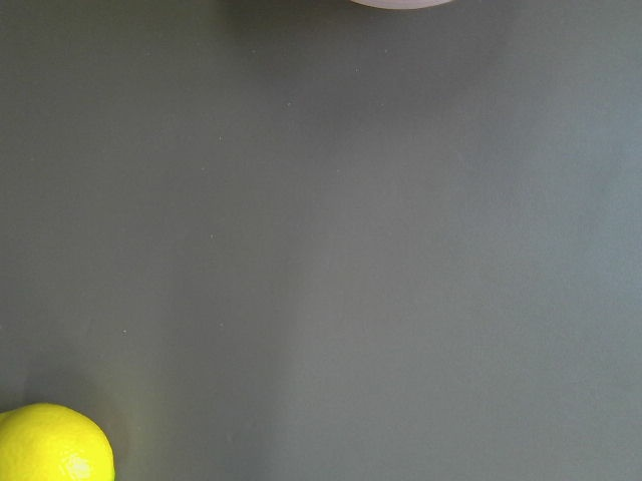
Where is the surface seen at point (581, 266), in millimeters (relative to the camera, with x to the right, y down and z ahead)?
(182, 19, 325)

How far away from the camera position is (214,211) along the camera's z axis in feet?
1.093

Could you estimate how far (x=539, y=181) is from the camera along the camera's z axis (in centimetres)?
32.2

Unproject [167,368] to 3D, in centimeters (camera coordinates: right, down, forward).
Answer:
(-11.4, 9.5, 34.2)

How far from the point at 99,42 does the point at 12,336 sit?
22.5cm

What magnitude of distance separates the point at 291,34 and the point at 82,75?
152 mm

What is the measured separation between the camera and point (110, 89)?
33.1 cm

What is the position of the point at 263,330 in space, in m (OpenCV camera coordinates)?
(-0.043, 0.066, 0.337)

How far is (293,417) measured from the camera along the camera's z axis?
1.116 ft

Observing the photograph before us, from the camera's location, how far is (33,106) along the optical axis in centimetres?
33.4

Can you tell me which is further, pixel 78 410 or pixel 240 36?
pixel 78 410

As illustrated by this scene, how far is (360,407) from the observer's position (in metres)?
0.338

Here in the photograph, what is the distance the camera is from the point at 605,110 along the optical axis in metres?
0.318

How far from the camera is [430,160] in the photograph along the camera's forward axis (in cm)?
32.5

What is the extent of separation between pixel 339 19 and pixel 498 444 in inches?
12.70

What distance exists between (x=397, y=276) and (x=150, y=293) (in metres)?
0.180

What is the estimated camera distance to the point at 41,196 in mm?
338

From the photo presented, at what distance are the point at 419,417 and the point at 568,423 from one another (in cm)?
10.6

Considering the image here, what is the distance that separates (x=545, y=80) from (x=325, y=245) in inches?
7.44
